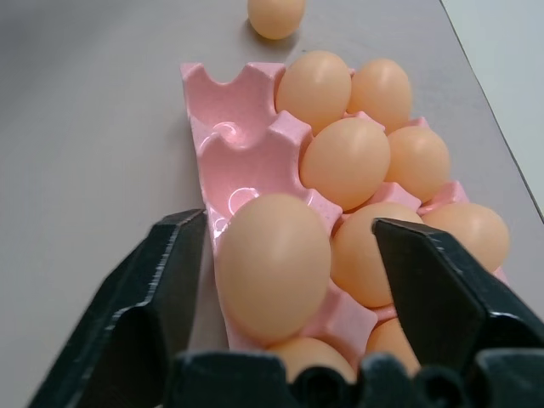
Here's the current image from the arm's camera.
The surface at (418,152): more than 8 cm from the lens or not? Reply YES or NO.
YES

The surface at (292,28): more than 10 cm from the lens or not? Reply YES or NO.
YES

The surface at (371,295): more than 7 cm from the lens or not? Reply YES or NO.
YES

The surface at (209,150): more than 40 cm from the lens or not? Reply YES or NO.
NO

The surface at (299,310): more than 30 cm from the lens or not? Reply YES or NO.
NO

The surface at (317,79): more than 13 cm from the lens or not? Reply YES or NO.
YES

